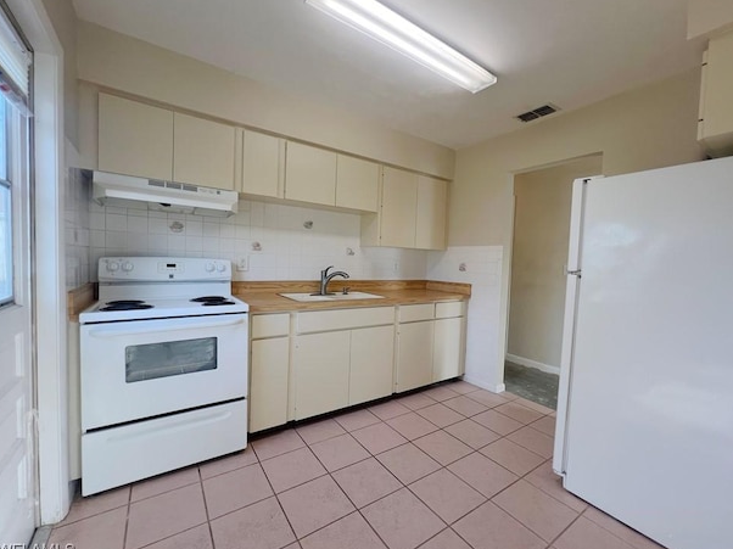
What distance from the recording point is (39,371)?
134 cm

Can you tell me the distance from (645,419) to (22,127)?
2.86 meters

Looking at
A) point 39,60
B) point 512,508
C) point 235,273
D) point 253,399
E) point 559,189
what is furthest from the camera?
point 559,189

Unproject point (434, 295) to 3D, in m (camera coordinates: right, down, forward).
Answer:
(0.67, 0.20, 3.09)

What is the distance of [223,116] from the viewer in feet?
6.67

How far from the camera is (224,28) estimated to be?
1676 millimetres

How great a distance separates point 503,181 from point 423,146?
0.82 metres

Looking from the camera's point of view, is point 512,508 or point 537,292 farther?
point 537,292

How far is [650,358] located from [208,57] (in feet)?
9.22

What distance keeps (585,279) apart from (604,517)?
1.15 m

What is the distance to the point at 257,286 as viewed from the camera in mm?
2540

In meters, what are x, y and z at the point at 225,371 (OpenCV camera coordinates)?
(-0.80, 0.56, 1.83)

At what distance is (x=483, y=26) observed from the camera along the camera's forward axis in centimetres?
157

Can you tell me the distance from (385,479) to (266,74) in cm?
256

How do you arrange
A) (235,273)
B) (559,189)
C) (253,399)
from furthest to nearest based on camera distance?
(559,189) > (235,273) > (253,399)

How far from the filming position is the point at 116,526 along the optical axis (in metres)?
1.38

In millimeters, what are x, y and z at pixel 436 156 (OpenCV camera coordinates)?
(705, -1182, 3160)

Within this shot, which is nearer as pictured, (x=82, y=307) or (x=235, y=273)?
(x=82, y=307)

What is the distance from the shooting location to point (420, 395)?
2.87 metres

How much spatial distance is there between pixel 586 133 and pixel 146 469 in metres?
3.47

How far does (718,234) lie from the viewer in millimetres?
1200

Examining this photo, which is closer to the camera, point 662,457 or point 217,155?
point 662,457

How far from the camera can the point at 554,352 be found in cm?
351
